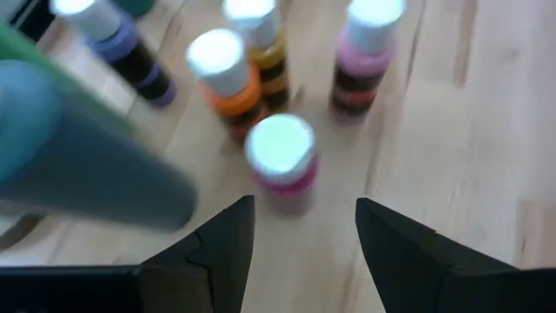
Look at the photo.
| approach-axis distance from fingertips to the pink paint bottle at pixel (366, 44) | 6.0 cm |
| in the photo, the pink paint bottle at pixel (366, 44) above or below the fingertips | above |
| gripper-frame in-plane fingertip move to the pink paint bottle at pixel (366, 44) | right 3.4 cm and up 6.1 cm |
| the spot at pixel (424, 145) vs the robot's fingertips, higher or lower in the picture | higher |
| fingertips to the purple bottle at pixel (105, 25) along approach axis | 8.8 cm |
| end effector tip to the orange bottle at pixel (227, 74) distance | 7.5 cm |
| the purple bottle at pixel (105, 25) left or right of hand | left |
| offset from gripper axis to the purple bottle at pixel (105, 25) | left 11.6 cm and up 7.4 cm |
